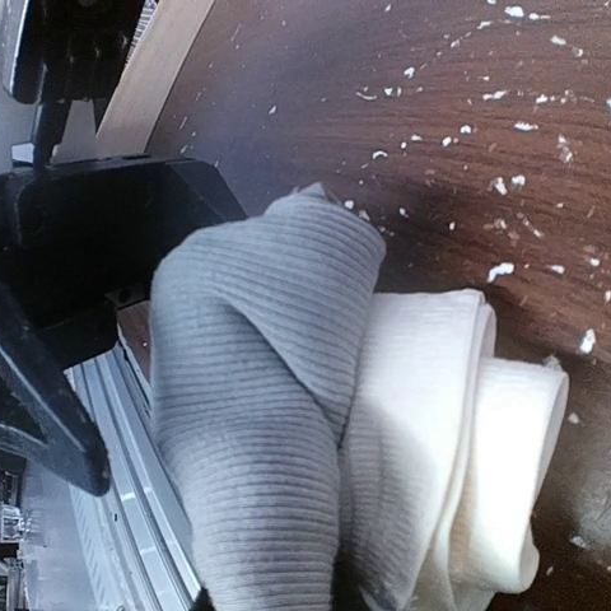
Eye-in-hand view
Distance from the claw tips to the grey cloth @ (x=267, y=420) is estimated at 4.6cm.
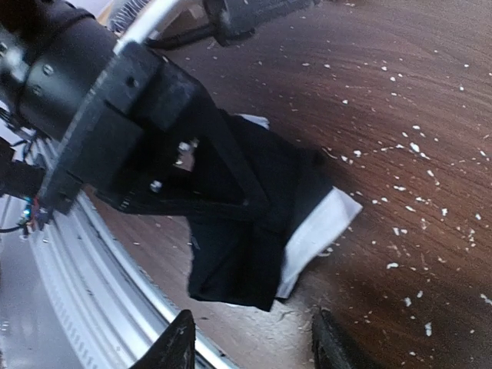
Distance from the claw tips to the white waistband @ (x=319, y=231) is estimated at 6.3cm.
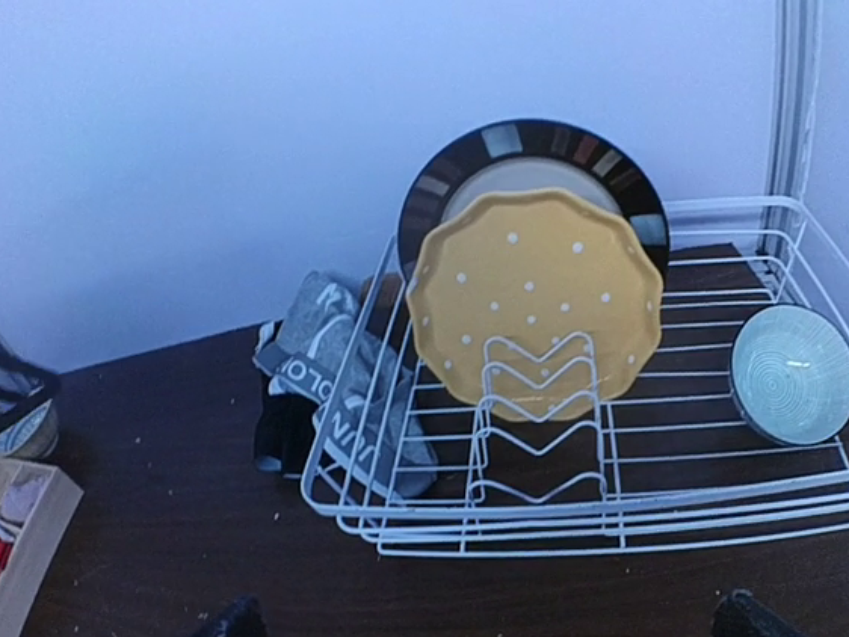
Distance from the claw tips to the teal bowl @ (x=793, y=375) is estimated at 36.6cm.
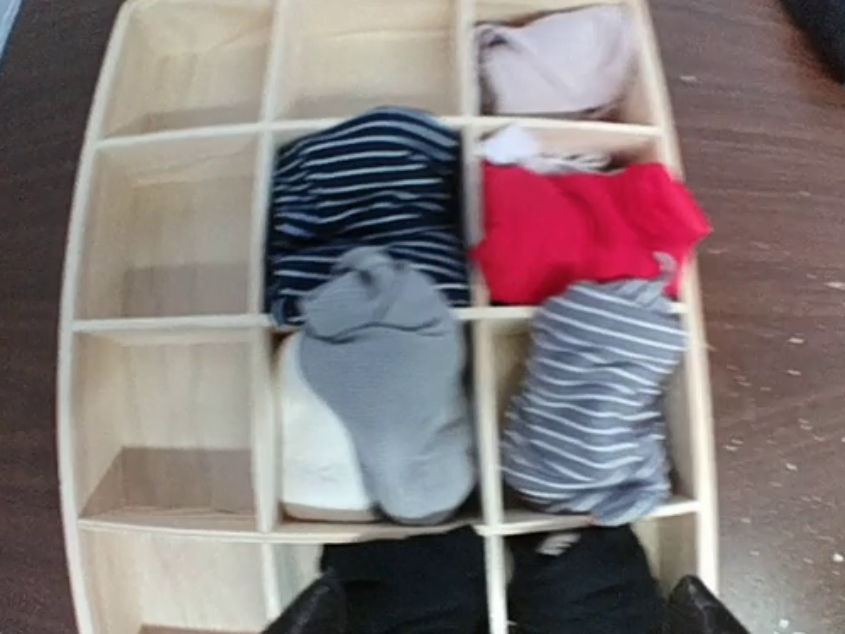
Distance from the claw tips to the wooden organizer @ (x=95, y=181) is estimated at 23.7cm.
